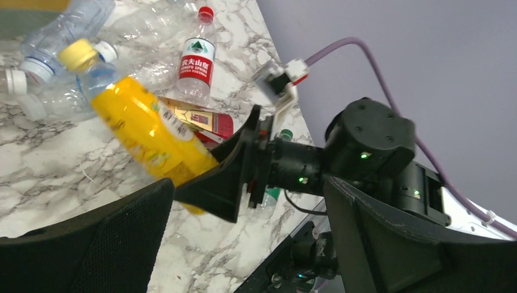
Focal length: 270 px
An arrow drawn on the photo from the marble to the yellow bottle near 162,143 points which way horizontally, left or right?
Right
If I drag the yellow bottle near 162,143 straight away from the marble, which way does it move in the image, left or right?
Right
